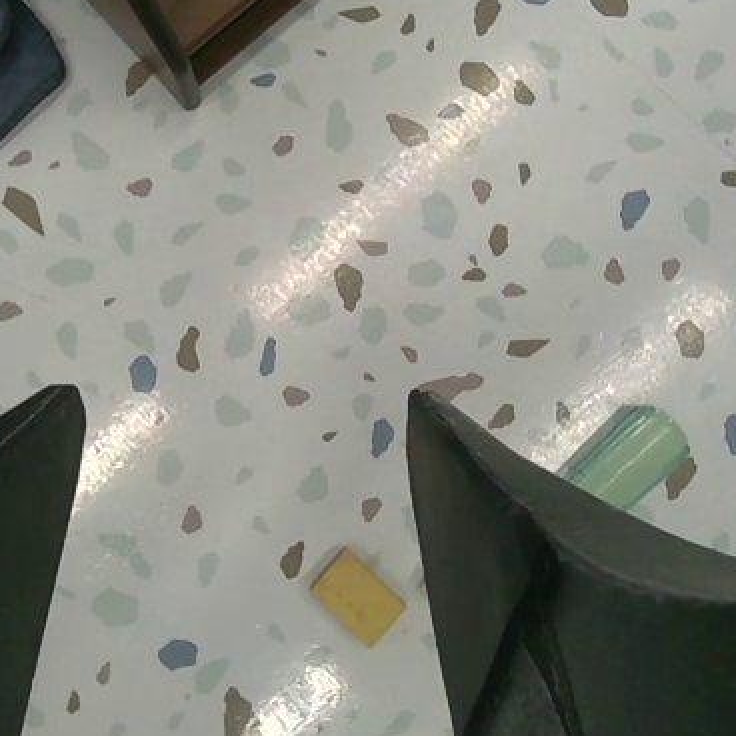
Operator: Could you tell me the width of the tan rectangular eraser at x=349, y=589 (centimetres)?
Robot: 2.3 centimetres.
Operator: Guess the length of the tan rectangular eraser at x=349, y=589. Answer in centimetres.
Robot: 3.5 centimetres.
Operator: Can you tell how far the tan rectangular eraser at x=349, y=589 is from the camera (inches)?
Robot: 12.1 inches.
